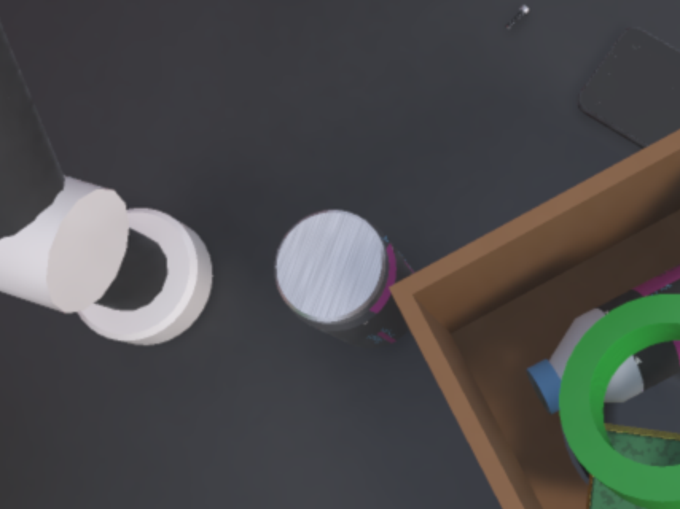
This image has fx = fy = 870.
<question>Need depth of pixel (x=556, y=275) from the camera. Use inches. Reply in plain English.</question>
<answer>In this image, the depth of pixel (x=556, y=275) is roughly 23.3 inches.</answer>
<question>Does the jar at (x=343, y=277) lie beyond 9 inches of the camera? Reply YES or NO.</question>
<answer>YES.</answer>
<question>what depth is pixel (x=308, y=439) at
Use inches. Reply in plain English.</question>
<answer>Relative to the camera, pixel (x=308, y=439) sits at a depth of 24.2 inches.</answer>
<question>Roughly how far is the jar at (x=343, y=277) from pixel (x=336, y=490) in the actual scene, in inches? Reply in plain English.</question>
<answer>Pixel (x=336, y=490) lies at a distance from the jar at (x=343, y=277) of about 7.0 inches.</answer>
